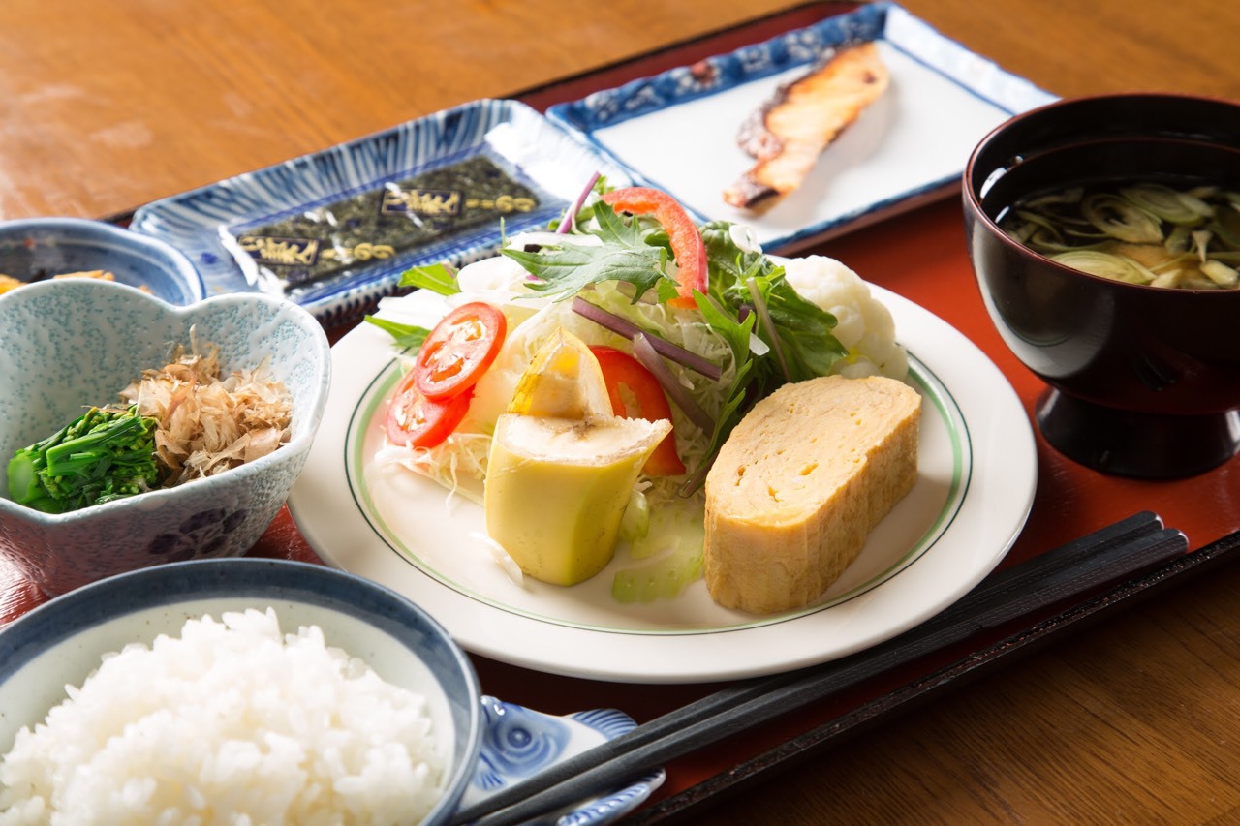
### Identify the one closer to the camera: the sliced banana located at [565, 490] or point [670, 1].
the sliced banana located at [565, 490]

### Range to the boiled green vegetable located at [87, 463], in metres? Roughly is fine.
0.50m

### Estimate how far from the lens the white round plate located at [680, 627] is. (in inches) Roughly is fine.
20in

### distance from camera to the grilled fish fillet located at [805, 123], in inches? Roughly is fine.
28in

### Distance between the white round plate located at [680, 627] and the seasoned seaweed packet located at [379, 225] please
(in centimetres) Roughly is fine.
25cm

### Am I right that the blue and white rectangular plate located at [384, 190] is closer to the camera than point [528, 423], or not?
no

